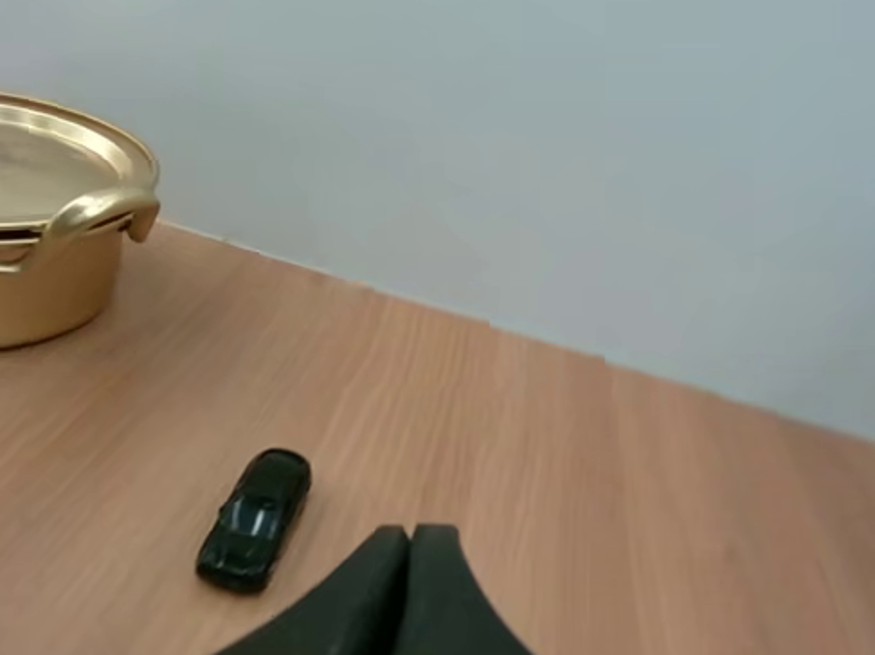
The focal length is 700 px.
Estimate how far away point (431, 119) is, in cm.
43.3
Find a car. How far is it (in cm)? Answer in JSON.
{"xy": [254, 520], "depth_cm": 27.1}
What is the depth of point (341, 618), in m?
0.079
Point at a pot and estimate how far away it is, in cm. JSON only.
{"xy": [8, 225], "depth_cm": 28.8}
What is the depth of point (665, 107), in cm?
41.7
